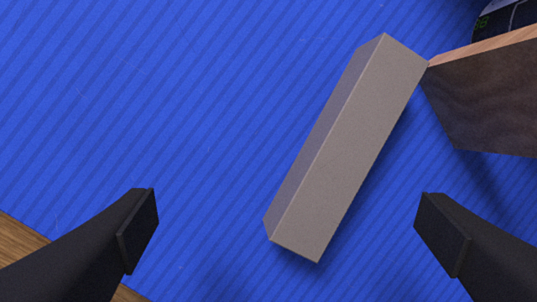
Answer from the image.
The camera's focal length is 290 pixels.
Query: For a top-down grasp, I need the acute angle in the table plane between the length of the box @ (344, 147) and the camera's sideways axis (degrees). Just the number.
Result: 61
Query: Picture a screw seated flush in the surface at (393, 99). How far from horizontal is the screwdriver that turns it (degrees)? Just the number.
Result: 90
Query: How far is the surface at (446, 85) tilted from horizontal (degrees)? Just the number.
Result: 90
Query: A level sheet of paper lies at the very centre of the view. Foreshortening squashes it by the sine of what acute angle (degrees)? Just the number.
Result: 81
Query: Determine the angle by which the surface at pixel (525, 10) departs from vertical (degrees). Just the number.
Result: 0
